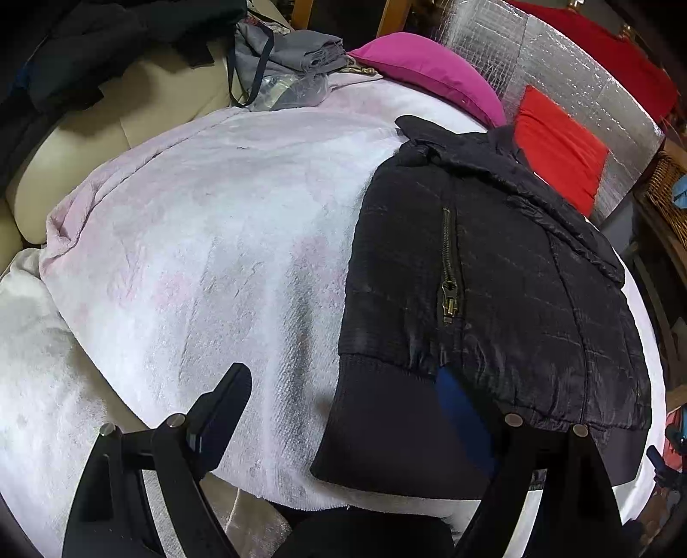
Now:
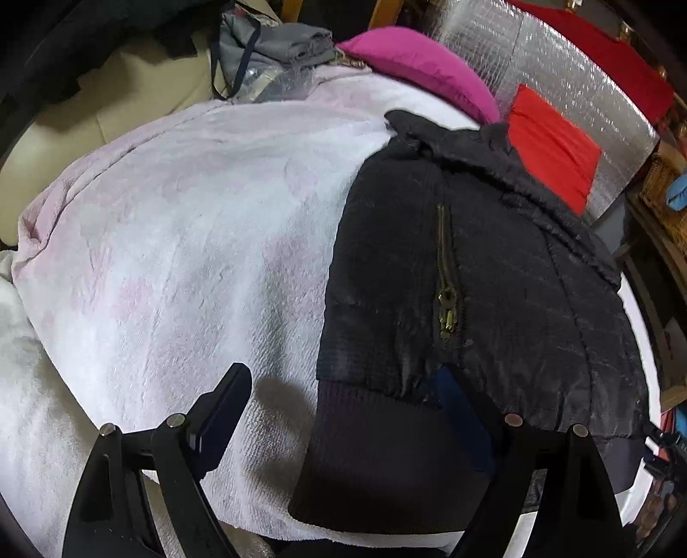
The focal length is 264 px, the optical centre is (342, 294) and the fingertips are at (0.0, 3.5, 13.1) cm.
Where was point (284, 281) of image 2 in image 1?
[309, 274]
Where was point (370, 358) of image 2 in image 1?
[383, 335]
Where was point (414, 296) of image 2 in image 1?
[421, 287]
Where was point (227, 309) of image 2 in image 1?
[260, 298]
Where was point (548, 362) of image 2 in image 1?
[543, 348]
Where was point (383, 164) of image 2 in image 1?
[395, 170]
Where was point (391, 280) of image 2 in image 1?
[401, 273]
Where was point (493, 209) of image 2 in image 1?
[497, 210]
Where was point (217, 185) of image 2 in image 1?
[244, 190]
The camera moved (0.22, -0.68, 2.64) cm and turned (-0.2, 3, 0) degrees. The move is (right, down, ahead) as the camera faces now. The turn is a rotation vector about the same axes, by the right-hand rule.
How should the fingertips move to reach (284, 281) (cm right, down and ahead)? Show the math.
Same point in image 1: (309, 274)
Lens distortion: small
With the camera's turn undone = (309, 274) rotated by (0.2, -3, 0) degrees = (295, 273)
Shift in x = 295 - 284 = 11 px
Pixels from centre = 295 - 342 = -47 px
Depth = (focal length * move right - pixels from centre * move ahead) / shift = (264 * 0.22 - (-47) * 2.64) / 11 = (58.08 - (-124.08)) / 11 = 182.16 / 11 = 16.6 cm
Right of the camera = (x - centre x) * depth / focal length = (284 - 342) * 16.6 / 264 = -3.6 cm
Down from the camera = (y - centre y) * depth / focal length = (281 - 294) * 16.6 / 264 = -0.8 cm
From the fingertips = (right, down, depth) - fingertips = (-3.6, -0.8, 16.6) - (0.0, 3.5, 13.1) = (-3.6, -4.3, 3.5) cm
If I closed now, would that point be between the fingertips? no
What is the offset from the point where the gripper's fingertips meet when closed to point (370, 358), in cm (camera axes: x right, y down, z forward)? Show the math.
Same point in image 1: (383, 335)
Lens distortion: small
With the camera's turn undone = (383, 335) rotated by (0.2, -3, 0) degrees = (369, 334)
Shift in y = 334 - 358 = -24 px
Pixels from centre = 334 - 294 = 40 px
Depth = (focal length * move down - pixels from centre * move ahead) / shift = (264 * (-0.68) - 40 * 2.64) / (-24) = (-179.52 - 105.6) / (-24) = -285.12 / (-24) = 11.9 cm
Right of the camera = (x - centre x) * depth / focal length = (370 - 342) * 11.9 / 264 = 1.3 cm
Down from the camera = (y - centre y) * depth / focal length = (358 - 294) * 11.9 / 264 = 2.9 cm
From the fingertips = (right, down, depth) - fingertips = (1.3, 2.9, 11.9) - (0.0, 3.5, 13.1) = (1.3, -0.6, -1.2) cm
If I closed now, would that point be between the fingertips? yes
